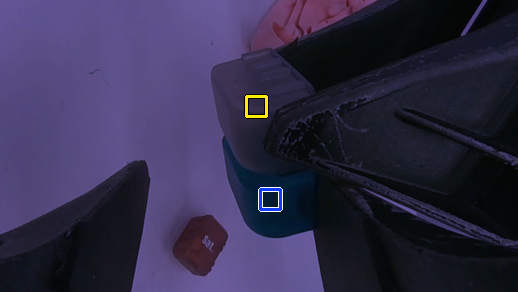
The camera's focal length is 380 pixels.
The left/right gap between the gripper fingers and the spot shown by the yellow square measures one centimetre right.
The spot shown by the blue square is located three centimetres from the end effector's fingertips.
